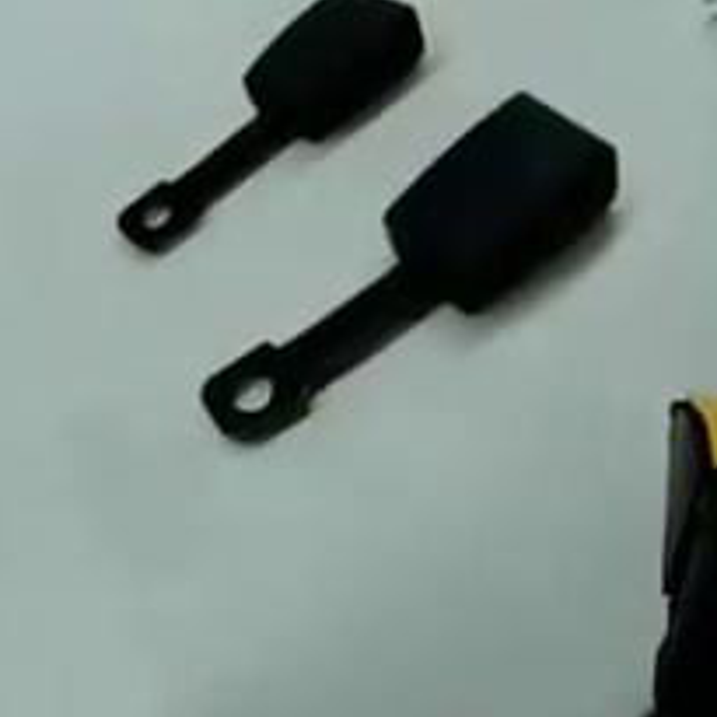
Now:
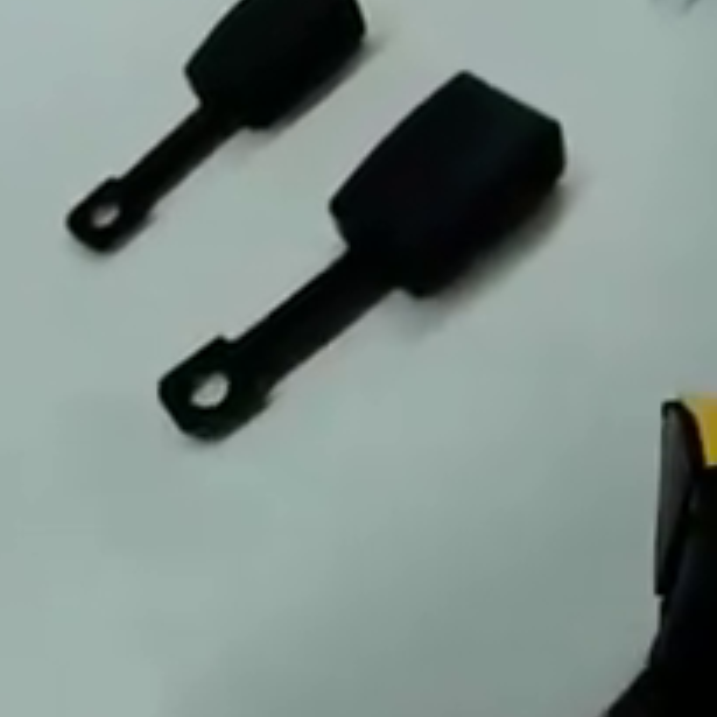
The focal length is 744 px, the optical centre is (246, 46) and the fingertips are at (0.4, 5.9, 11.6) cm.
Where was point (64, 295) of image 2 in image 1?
[109, 296]
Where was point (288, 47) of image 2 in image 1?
[347, 61]
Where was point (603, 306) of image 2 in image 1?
[648, 330]
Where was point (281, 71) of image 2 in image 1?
[340, 85]
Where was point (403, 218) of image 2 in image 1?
[455, 234]
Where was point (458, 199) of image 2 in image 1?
[510, 218]
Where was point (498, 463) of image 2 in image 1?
[536, 481]
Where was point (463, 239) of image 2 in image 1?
[514, 258]
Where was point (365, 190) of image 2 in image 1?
[418, 205]
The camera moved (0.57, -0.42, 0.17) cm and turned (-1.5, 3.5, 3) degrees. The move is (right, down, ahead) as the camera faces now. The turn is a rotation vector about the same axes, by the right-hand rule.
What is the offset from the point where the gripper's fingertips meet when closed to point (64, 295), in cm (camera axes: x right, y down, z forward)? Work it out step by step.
Same point in image 1: (109, 296)
Lens distortion: too large to triangulate
Depth by eye ≈ 27.3 cm
Right of the camera ≈ -7.1 cm
Down from the camera ≈ 9.7 cm
From the fingertips = (right, down, depth) - fingertips = (-7.1, 9.7, 27.3) - (0.4, 5.9, 11.6) = (-7.5, 3.8, 15.7) cm
Between the fingers? no
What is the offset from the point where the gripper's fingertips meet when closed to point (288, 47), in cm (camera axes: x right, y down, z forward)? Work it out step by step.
Same point in image 1: (347, 61)
Lens distortion: small
Corrected for the turn = (347, 61) rotated by (1.5, -3.5, -3) degrees = (301, 37)
Parallax in x = 301 - 288 = 13 px
Pixels from centre = 301 - 246 = 55 px
Depth = (focal length · move right - pixels from centre · move ahead) / parallax = (744 · 0.57 - 55 · 0.17) / 13 = (424.08 - 9.35) / 13 = 414.73 / 13 = 31.9 cm
Right of the camera = (x - centre x) · depth / focal length = (288 - 246) · 31.9 / 744 = 1.8 cm
Down from the camera = (y - centre y) · depth / focal length = (47 - 46) · 31.9 / 744 = 0.0 cm
From the fingertips = (right, down, depth) - fingertips = (1.8, 0.0, 31.9) - (0.4, 5.9, 11.6) = (1.4, -5.9, 20.3) cm
Between the fingers? no
